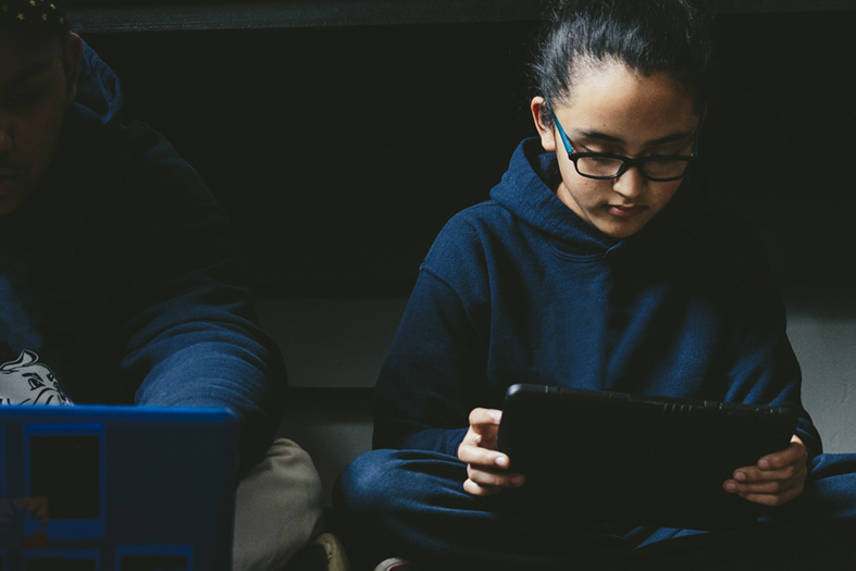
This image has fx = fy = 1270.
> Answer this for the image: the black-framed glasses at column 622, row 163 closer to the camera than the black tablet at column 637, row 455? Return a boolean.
False
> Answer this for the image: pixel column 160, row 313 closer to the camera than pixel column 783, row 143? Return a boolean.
True
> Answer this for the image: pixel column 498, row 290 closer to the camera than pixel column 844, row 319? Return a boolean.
True
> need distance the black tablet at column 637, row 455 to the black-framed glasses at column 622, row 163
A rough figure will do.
About 0.3 m
